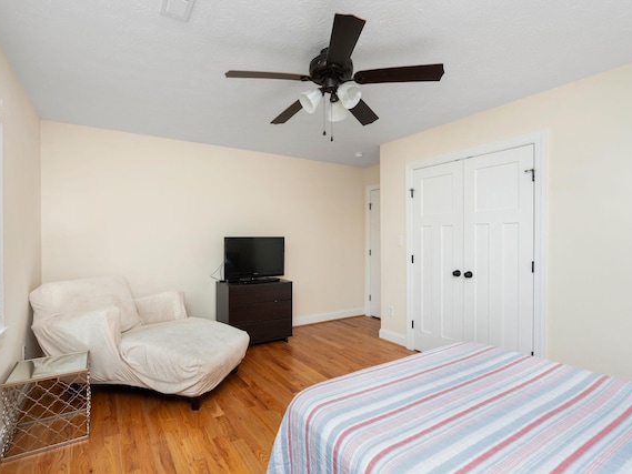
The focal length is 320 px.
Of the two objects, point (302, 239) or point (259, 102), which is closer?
point (259, 102)

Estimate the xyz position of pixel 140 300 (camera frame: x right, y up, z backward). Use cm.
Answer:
(-174, -63, -315)

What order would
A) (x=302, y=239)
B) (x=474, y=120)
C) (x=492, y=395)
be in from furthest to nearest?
(x=302, y=239) > (x=474, y=120) > (x=492, y=395)

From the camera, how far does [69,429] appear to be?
2.10 meters

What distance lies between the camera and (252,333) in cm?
375

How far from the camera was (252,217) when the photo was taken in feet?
14.0

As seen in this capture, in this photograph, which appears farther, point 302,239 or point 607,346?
point 302,239

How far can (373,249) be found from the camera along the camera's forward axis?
5195mm

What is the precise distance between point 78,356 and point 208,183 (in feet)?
7.49

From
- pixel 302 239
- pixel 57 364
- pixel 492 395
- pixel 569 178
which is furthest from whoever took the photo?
pixel 302 239

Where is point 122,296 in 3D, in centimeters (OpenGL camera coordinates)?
(-181, -56, -297)

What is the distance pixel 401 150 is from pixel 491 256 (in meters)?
1.54

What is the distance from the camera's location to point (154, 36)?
5.96 ft

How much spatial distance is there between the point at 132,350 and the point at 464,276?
2.99 meters

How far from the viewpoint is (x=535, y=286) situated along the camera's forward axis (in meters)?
2.71

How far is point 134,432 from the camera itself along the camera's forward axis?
208 centimetres

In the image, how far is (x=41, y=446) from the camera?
193cm

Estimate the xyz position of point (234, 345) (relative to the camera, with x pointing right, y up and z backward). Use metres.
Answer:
(-0.68, -0.91, -2.67)

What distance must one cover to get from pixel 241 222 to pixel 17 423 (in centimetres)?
275

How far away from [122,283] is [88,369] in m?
1.18

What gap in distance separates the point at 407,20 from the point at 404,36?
133mm

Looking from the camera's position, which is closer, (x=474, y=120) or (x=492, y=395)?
(x=492, y=395)

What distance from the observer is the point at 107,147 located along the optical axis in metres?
3.34
